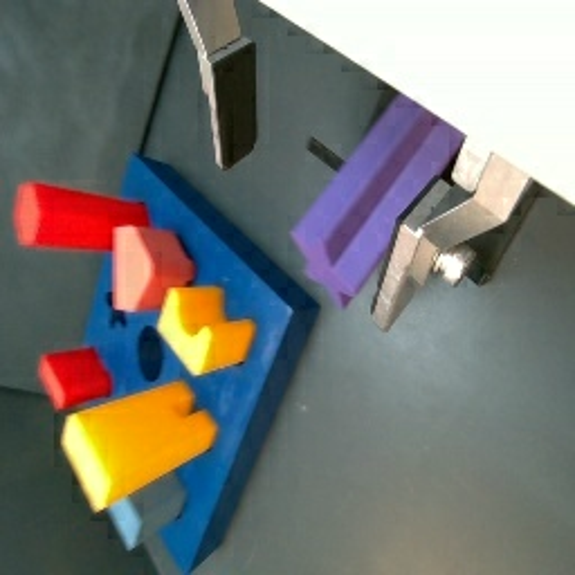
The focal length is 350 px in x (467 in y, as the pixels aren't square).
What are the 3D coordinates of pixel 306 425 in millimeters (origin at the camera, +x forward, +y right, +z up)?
(317, 23, -92)

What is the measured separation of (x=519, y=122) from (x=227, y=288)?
0.253 metres

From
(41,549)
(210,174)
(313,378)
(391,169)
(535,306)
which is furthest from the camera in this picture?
(41,549)

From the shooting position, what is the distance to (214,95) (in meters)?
0.127

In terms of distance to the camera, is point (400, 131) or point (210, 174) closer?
point (400, 131)

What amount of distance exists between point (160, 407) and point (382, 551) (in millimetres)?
201

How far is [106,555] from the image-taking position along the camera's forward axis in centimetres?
41.9

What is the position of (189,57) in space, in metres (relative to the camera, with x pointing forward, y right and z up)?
(0.388, -0.101, 0.194)

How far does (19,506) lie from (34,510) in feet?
0.057

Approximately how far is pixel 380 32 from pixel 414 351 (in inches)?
8.72

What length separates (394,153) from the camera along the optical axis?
7.16 inches

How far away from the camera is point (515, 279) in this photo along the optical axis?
0.759ft

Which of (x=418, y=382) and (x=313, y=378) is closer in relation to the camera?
(x=418, y=382)

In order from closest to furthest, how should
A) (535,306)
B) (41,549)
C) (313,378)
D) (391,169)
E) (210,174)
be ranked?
(391,169), (535,306), (313,378), (210,174), (41,549)

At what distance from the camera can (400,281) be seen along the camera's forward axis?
11.7 cm

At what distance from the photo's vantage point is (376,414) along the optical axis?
0.928 feet

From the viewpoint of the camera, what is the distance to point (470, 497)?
24.7 cm

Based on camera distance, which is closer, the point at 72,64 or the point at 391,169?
the point at 391,169

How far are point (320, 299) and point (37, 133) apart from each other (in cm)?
35.4

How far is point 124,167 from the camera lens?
0.428 metres

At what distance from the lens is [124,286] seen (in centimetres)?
29.2

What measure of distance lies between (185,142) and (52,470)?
362 mm

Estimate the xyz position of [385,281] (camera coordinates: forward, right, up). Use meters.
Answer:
(0.123, 0.036, 0.002)
